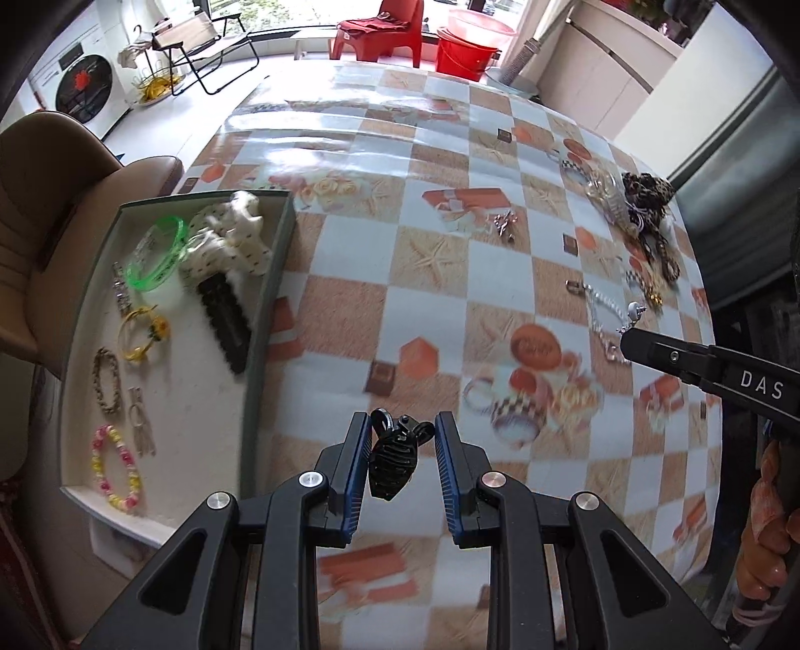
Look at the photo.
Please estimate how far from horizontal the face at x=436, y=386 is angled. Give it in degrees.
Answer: Roughly 0 deg
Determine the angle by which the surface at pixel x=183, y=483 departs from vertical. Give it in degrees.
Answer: Roughly 88 deg
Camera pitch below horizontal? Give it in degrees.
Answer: Roughly 70 deg
